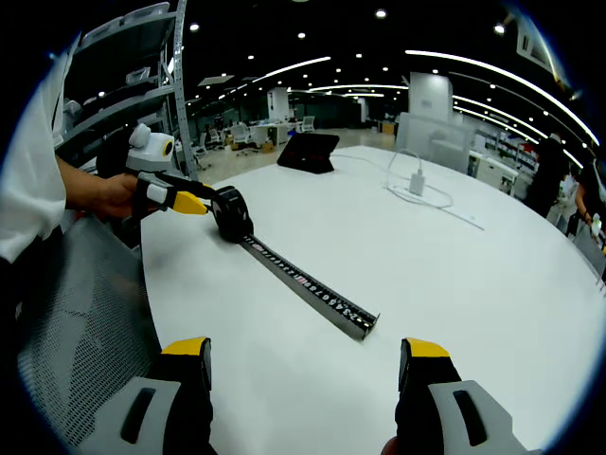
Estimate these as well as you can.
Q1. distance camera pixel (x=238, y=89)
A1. 4397 mm

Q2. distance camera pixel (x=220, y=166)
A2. 3481 mm

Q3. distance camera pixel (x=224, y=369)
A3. 157 mm

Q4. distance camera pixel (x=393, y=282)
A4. 241 mm

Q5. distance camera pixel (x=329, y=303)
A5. 209 mm

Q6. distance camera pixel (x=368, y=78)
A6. 4039 mm

